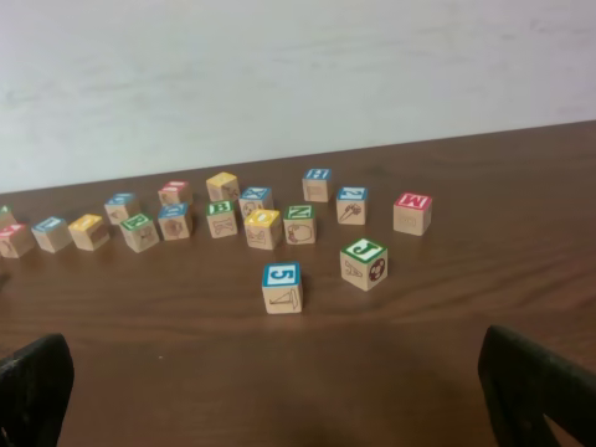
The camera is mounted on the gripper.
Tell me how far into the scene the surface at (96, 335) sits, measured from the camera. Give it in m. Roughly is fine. 0.34 m
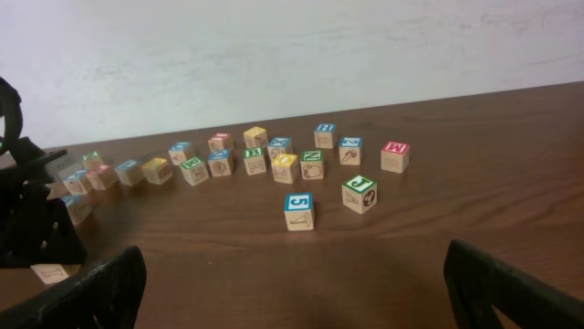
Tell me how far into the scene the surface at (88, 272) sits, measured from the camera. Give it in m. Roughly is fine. 0.07 m
